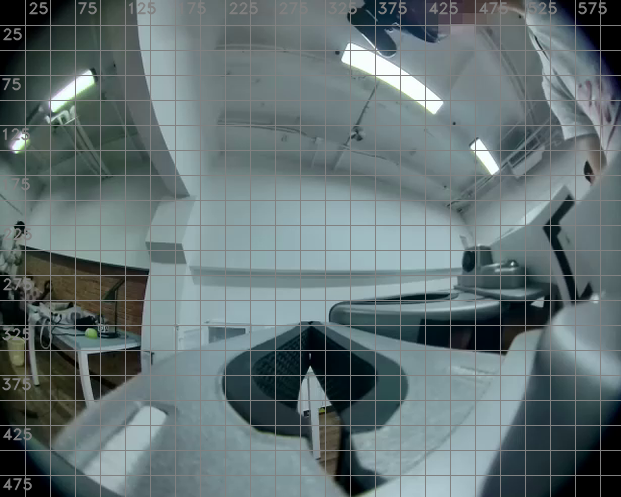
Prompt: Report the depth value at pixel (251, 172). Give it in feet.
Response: Roughly 5.9ft

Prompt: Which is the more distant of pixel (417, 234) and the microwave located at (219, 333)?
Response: Pixel (417, 234)

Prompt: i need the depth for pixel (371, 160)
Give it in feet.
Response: Roughly 7.0ft

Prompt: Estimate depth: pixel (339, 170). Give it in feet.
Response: Roughly 7.4ft

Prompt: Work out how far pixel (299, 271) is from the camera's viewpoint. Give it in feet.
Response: Roughly 4.8ft

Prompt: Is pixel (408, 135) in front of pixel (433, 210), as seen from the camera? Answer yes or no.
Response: Yes

